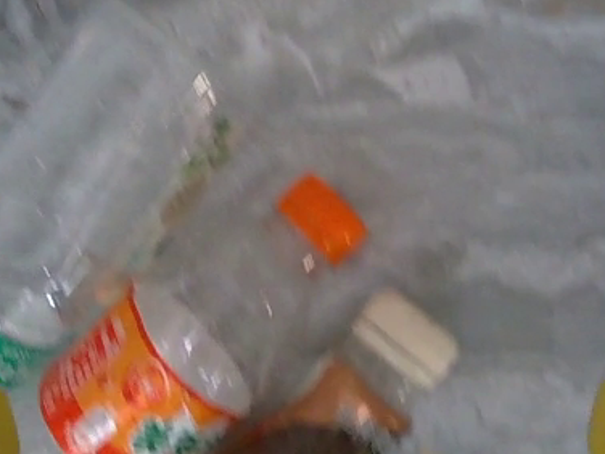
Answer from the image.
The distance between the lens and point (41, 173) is 0.200m.
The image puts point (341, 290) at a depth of 0.232m.
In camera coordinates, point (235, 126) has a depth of 0.245m.
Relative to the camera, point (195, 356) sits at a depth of 0.194m.
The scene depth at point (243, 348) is 0.240m.
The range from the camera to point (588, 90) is 0.217m.
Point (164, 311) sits 0.199m from the camera.
